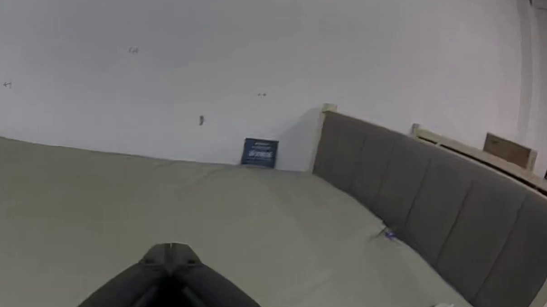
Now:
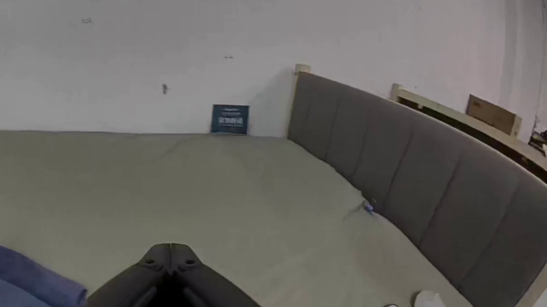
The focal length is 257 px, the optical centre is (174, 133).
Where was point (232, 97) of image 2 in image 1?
[263, 132]
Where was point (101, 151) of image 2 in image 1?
[139, 172]
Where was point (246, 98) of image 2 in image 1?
[276, 133]
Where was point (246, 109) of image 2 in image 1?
[276, 144]
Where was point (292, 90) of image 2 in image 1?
[320, 127]
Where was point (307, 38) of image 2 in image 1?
[334, 78]
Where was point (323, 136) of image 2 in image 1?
[347, 170]
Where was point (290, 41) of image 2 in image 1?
[318, 81]
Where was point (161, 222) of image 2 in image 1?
[200, 238]
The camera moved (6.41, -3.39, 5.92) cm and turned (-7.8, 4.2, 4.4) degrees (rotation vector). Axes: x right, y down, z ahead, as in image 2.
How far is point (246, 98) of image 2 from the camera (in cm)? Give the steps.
In image 1: (276, 133)
Lens distortion: small
Corrected for the turn = (276, 133) rotated by (7.8, -4.2, -4.4) degrees = (254, 91)
Parallax in x = 254 - 246 = 8 px, too small to triangulate
Estimated depth ≈ 115.5 cm
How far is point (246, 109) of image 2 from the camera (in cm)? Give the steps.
In image 1: (276, 144)
Lens distortion: too large to triangulate
Estimated depth ≈ 117.3 cm
